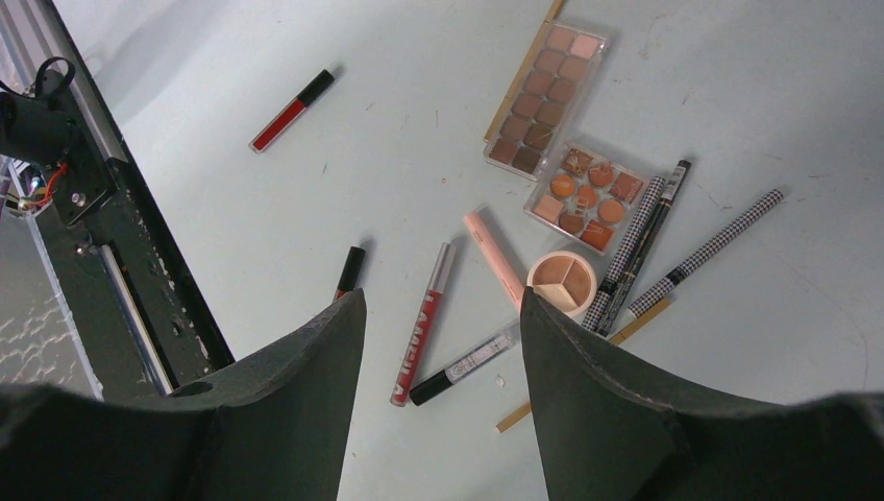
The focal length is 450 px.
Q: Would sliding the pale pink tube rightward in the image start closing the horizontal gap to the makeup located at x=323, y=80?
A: no
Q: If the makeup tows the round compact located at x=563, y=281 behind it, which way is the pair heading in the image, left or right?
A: left
